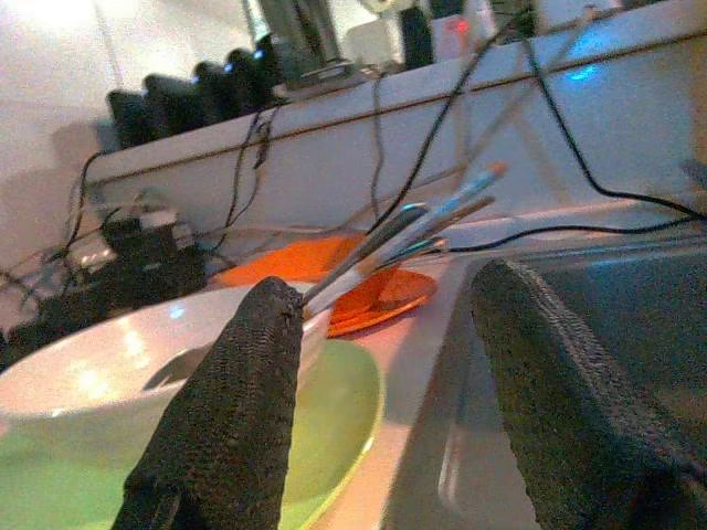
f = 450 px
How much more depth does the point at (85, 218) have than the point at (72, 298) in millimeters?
Something like 261 millimetres.
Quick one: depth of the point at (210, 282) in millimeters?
Maybe 688 millimetres.
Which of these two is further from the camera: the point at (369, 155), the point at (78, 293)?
Looks like the point at (369, 155).
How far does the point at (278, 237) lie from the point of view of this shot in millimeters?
The point at (278, 237) sits about 657 millimetres away.
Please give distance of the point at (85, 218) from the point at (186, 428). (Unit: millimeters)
Looks like 769 millimetres.
